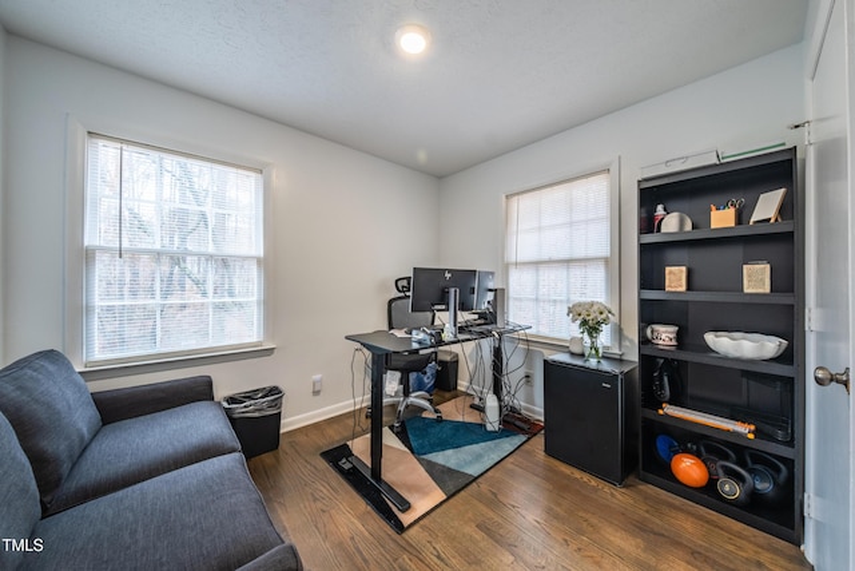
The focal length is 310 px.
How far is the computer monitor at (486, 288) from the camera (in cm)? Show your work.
Edges: (486, 270), (482, 310)
Actual size ~ 34.4 cm
Size in pixels = sqrt((486 - 482)**2 + (310 - 270)**2) = 40 px
Distance from the camera = focal length * actual size / size in pixels = 310 * 34.4 / 40 = 266.6 cm
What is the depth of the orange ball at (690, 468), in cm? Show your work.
Edges: (671, 470), (708, 470)
Actual size ~ 22.7 cm
Size in pixels = 708 - 671 = 37 px
Distance from the camera = focal length * actual size / size in pixels = 310 * 22.7 / 37 = 190.2 cm
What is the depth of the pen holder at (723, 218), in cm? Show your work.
Edges: (709, 218), (737, 218)
Actual size ~ 16.5 cm
Size in pixels = 737 - 709 = 28 px
Distance from the camera = focal length * actual size / size in pixels = 310 * 16.5 / 28 = 182.7 cm
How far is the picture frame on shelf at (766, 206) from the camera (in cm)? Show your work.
Edges: (749, 223), (786, 188)
Actual size ~ 28.2 cm
Size in pixels = sqrt((786 - 749)**2 + (223 - 188)**2) = 51 px
Distance from the camera = focal length * actual size / size in pixels = 310 * 28.2 / 51 = 171.4 cm
